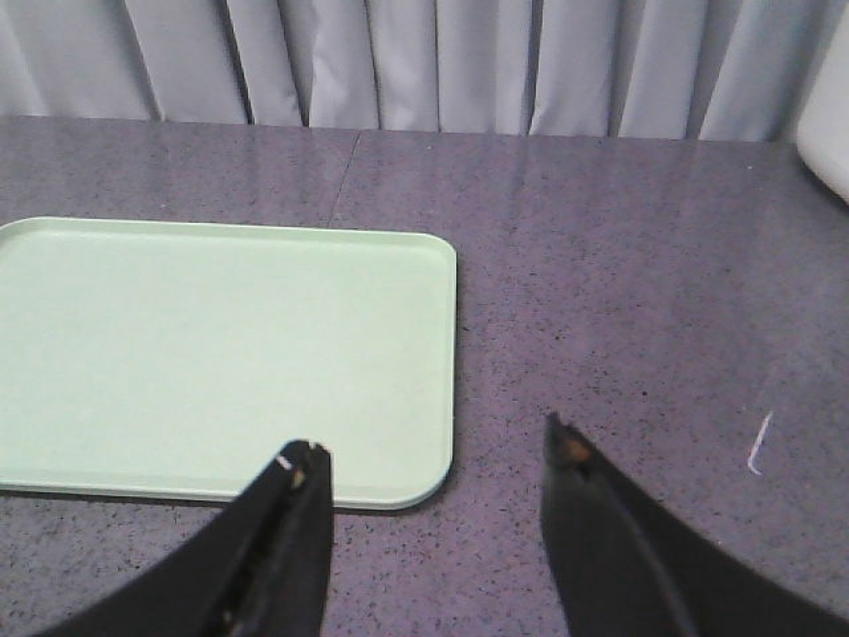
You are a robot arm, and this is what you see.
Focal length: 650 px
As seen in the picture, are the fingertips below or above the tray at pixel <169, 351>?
below
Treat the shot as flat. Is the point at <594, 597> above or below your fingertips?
below
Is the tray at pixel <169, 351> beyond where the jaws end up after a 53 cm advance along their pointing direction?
no
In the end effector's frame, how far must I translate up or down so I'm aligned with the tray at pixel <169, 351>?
11.0 cm down
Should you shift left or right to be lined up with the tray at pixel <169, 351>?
left
